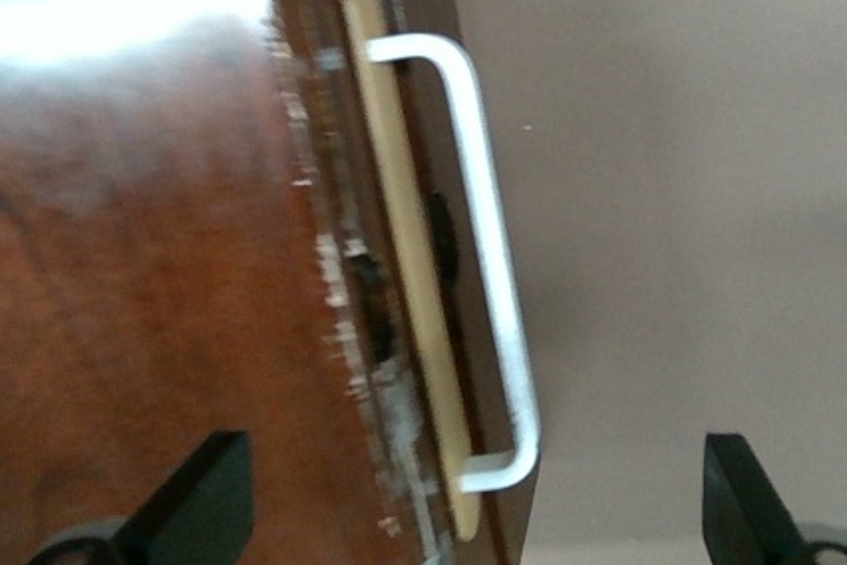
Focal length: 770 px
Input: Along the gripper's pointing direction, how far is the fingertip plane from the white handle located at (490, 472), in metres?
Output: 0.106m ahead.
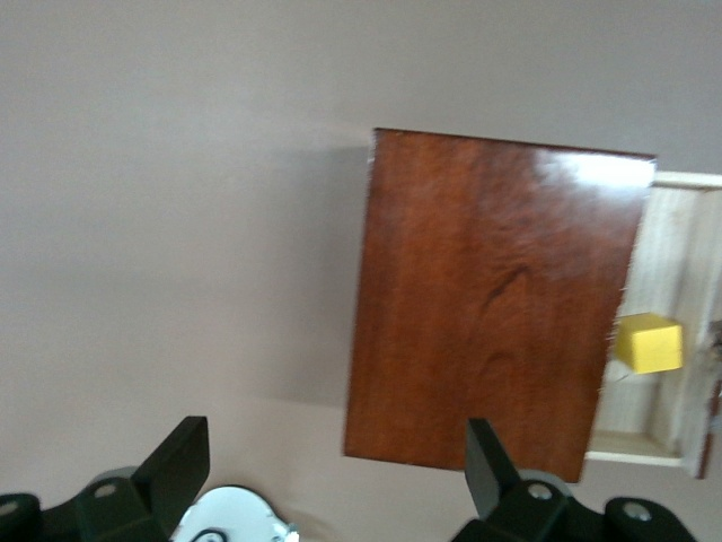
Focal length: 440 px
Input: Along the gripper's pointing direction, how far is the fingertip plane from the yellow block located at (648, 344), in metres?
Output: 0.299m ahead.
